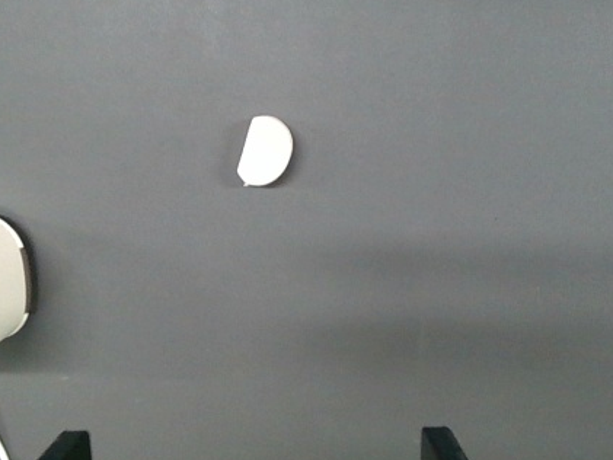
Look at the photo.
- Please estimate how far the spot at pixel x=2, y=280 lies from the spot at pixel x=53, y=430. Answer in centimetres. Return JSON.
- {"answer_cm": 20.3}
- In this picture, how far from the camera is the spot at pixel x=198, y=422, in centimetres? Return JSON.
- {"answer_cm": 61.0}
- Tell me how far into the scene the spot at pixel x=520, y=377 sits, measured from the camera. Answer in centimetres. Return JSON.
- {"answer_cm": 58.6}
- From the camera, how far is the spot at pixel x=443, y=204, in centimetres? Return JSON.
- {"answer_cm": 54.9}
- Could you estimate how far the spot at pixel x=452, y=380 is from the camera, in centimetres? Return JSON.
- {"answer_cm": 59.0}
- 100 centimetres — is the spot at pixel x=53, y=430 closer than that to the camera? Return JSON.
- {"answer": true}
